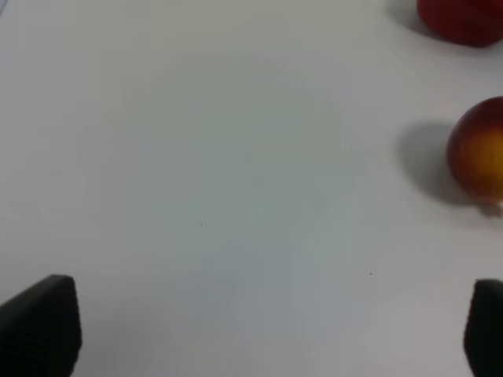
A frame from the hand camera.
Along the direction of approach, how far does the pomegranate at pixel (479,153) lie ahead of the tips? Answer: around 0.23 metres
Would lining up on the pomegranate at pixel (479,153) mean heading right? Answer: yes
